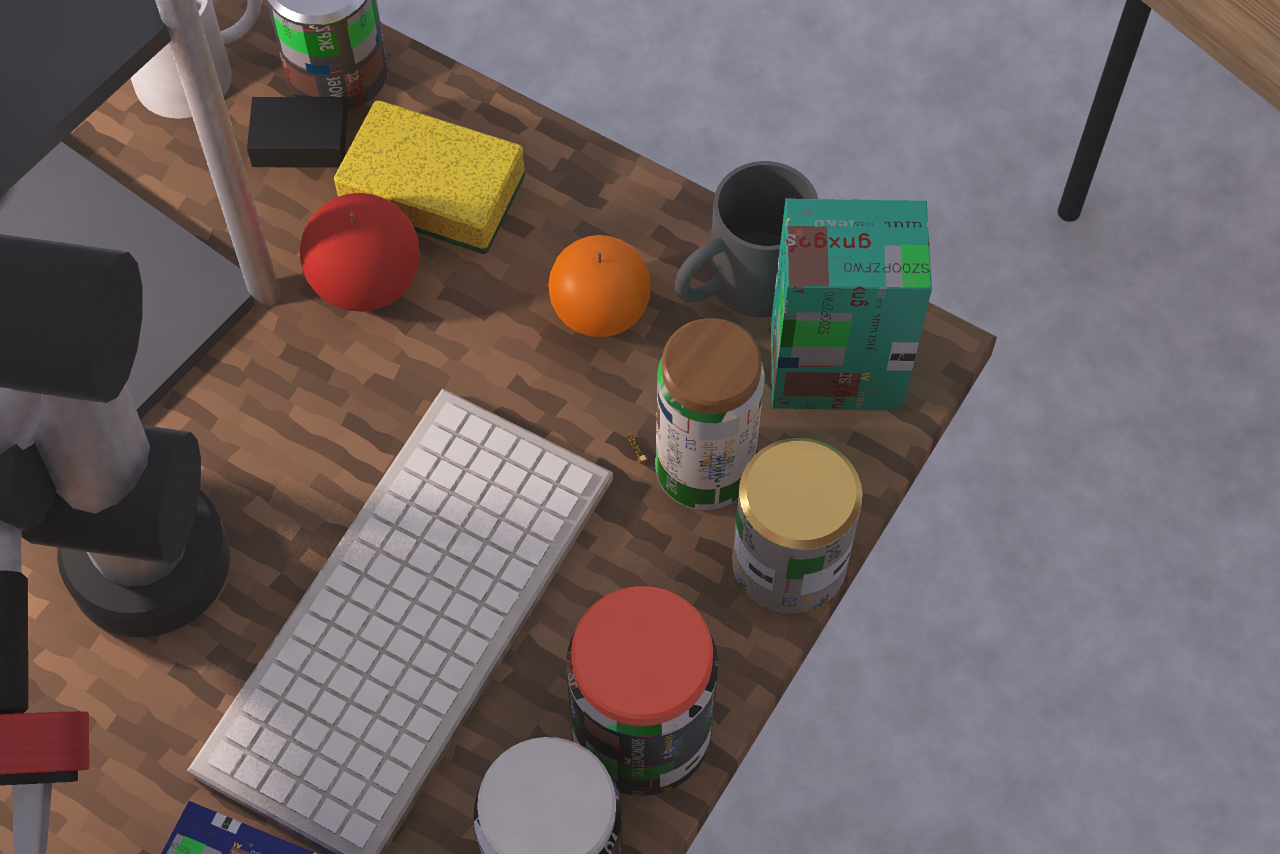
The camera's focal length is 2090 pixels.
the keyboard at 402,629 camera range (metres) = 1.3
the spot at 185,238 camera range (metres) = 1.4
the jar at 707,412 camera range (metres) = 1.2
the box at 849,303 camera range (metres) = 1.3
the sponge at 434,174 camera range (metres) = 1.4
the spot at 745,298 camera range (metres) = 1.4
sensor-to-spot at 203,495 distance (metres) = 1.3
